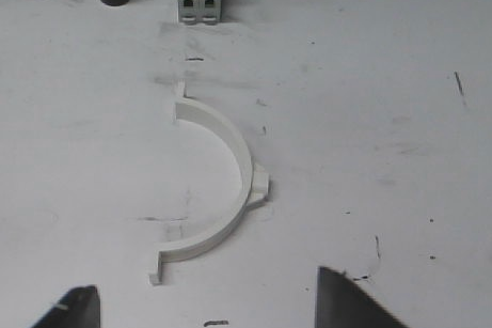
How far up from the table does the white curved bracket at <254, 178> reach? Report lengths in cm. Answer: approximately 1.8 centimetres
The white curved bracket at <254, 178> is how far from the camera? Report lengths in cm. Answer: approximately 35.7 centimetres
